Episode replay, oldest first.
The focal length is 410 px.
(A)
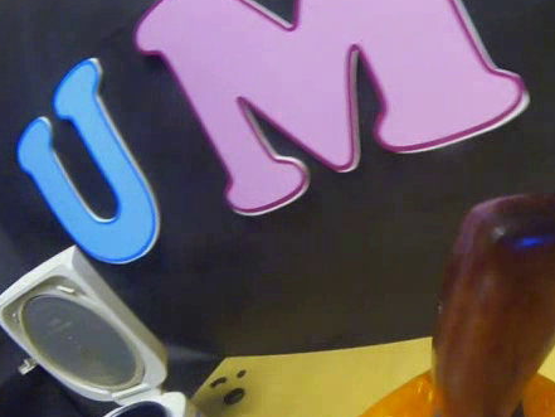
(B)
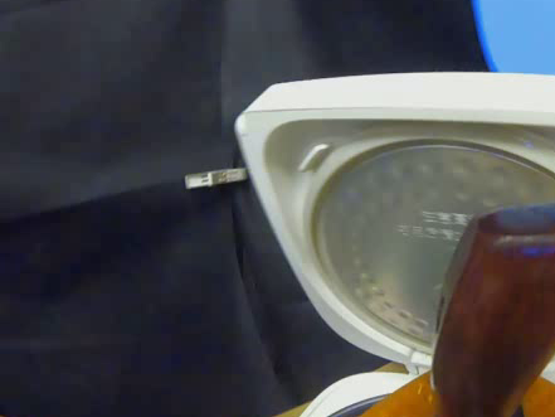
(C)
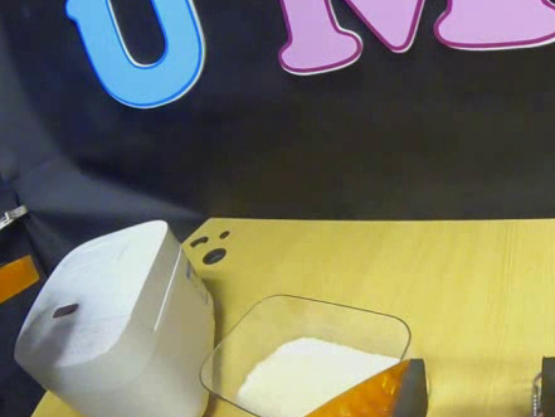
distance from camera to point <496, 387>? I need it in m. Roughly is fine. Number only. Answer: 0.34
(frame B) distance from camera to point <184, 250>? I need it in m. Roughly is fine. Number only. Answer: 0.74
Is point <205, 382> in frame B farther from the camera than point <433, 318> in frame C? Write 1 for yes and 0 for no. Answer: 1
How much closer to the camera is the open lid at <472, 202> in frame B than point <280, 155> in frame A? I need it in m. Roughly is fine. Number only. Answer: 0.28
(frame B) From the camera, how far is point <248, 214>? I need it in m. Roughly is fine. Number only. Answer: 0.76
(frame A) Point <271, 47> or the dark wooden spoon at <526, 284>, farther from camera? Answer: point <271, 47>
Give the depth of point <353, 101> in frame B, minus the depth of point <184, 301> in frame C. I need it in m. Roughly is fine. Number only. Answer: -0.34
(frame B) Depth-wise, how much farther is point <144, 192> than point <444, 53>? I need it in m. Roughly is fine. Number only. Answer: 0.32
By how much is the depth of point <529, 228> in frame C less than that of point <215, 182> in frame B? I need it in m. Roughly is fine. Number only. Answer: 0.21
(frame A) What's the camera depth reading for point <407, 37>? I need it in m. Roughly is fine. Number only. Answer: 0.33
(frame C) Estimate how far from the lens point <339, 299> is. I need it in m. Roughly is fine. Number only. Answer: 0.59
